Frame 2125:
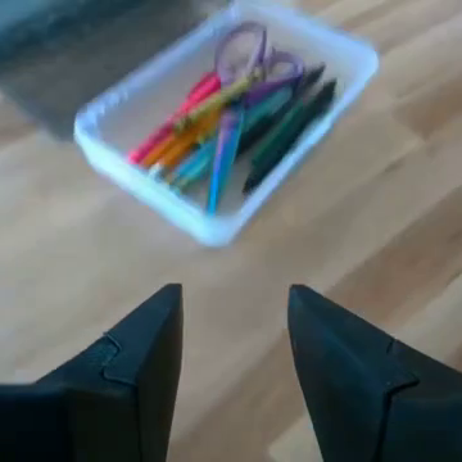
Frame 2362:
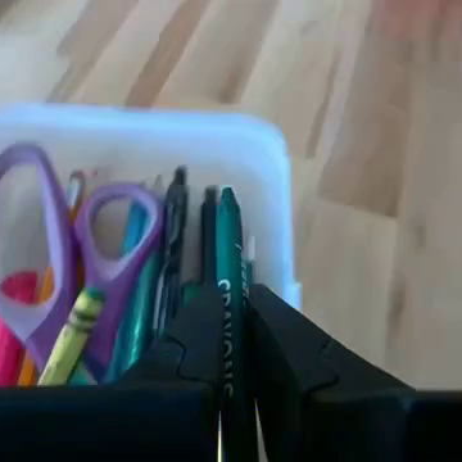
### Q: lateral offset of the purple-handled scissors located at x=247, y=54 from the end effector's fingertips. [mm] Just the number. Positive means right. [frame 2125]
+28

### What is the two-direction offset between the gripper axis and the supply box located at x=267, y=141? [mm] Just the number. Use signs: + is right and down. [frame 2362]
(+23, -27)

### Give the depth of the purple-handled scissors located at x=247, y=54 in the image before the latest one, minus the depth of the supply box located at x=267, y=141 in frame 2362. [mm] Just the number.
154

